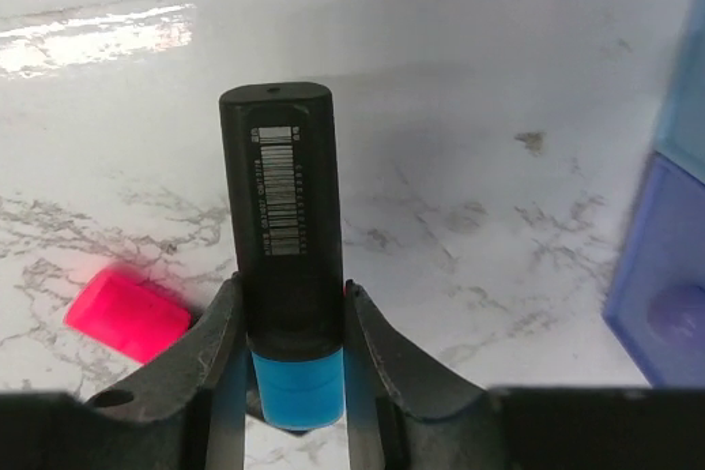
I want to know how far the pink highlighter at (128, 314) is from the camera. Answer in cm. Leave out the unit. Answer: 16.8
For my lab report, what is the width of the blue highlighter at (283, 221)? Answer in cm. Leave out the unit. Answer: 2.5
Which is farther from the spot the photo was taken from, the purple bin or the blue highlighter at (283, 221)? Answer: purple bin
